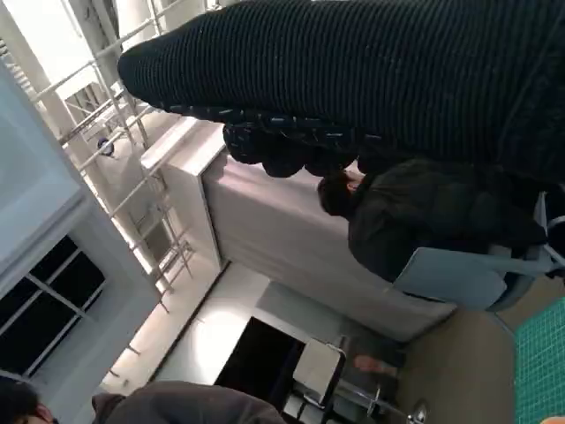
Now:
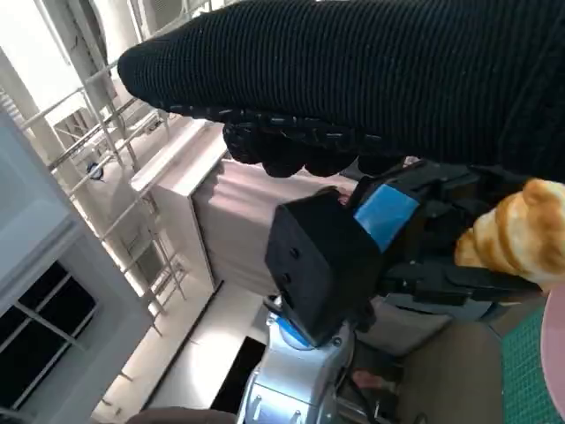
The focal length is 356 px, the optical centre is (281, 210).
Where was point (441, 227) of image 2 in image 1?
moved
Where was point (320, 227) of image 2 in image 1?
moved
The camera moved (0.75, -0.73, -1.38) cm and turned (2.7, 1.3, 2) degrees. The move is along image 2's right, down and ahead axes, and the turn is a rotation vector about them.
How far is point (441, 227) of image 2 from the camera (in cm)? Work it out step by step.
Match in image 1: it moved, so can't triangulate
Depth ≈ 18.1 cm
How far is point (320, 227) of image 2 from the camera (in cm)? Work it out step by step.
Match in image 1: it moved, so can't triangulate
Depth ≈ 13.3 cm
